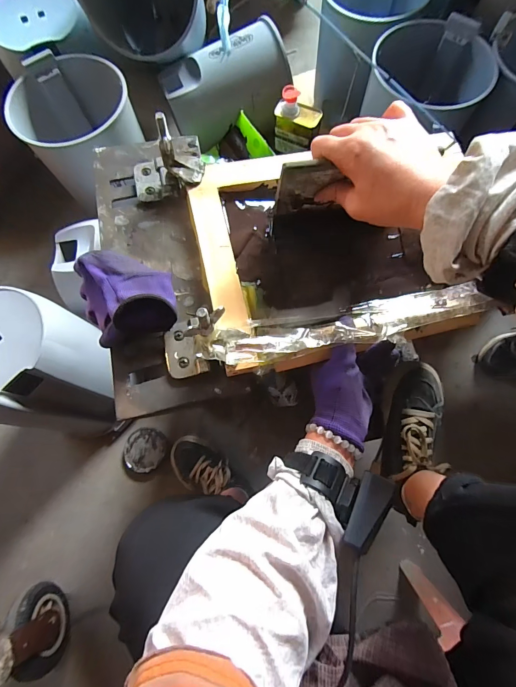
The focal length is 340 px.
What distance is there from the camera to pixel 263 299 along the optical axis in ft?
1.30

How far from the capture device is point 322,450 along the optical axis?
1.108 ft

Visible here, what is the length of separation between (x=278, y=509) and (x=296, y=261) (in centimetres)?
27.5

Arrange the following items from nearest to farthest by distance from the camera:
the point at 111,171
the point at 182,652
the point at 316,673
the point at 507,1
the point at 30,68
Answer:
the point at 182,652 < the point at 316,673 < the point at 111,171 < the point at 30,68 < the point at 507,1

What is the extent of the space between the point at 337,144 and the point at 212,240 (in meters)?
0.16

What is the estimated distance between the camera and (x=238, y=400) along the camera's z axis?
628 mm

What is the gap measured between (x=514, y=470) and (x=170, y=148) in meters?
0.99

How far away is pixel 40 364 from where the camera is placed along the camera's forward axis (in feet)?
1.79

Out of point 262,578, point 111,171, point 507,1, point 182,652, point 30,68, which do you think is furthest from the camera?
point 507,1

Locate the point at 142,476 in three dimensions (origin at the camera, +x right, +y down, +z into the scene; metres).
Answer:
(-0.283, 0.325, 0.826)

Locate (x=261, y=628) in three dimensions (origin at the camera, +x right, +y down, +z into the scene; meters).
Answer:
(0.003, 0.207, 0.245)

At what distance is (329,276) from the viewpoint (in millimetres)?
425

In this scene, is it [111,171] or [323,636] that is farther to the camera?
[111,171]

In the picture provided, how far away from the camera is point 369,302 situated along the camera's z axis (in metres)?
0.38

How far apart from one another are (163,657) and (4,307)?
0.58m

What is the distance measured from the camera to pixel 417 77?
33.47 inches

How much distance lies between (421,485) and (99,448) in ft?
2.38

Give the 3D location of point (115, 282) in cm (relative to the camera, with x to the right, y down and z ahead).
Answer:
(-15.0, -6.4, 35.6)

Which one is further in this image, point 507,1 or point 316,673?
point 507,1

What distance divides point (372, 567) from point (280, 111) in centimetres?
113.1

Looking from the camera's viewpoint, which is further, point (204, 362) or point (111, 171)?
point (111, 171)

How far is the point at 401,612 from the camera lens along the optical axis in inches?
28.20

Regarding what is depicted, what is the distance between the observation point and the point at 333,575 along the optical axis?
0.29 metres
